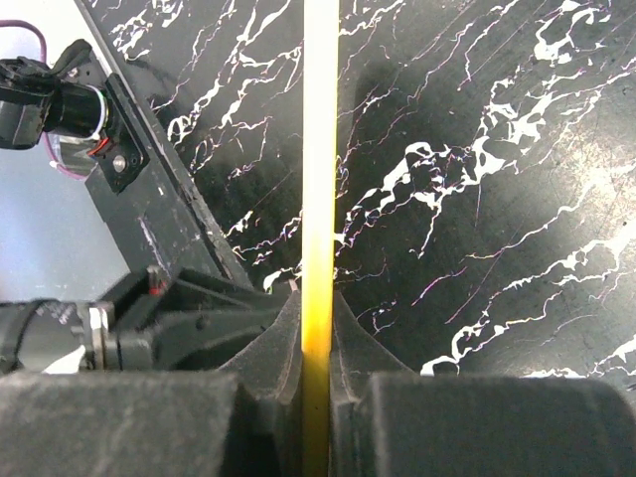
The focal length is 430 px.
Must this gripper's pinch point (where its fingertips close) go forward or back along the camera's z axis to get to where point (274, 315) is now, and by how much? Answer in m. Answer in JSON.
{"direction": "forward", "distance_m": 0.099}

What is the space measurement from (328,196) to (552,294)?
27.3cm

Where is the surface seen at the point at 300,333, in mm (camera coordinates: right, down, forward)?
(-4, 22, 99)

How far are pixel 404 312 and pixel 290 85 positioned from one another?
22.6cm

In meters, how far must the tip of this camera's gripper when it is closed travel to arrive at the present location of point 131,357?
0.08

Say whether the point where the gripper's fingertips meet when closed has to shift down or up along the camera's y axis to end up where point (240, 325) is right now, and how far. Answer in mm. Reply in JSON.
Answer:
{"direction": "down", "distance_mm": 28}

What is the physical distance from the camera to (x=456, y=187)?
326 millimetres

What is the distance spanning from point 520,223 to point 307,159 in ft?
0.88

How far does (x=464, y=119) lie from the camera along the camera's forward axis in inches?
12.62

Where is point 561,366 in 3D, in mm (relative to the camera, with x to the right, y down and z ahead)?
(171, 90, 297)

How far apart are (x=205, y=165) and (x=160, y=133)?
0.254ft

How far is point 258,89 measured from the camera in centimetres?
41.4

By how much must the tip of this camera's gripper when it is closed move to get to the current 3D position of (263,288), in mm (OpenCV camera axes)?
(-47, 30, 275)

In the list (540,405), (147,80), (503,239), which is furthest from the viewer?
(147,80)

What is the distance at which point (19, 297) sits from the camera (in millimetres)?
660

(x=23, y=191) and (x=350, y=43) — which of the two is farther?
(x=23, y=191)

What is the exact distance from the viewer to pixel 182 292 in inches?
9.62

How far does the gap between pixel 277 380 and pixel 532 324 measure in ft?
0.93

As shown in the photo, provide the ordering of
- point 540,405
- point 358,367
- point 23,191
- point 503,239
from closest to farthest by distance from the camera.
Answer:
1. point 540,405
2. point 358,367
3. point 503,239
4. point 23,191

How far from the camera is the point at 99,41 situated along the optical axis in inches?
20.81

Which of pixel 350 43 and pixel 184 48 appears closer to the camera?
pixel 350 43

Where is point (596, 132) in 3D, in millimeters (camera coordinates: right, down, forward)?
(183, -69, 279)

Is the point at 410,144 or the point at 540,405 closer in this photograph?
the point at 540,405

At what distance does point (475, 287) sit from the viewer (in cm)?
32.3

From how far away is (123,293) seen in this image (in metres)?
0.21

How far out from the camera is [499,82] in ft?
1.01

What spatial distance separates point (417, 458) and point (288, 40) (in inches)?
16.30
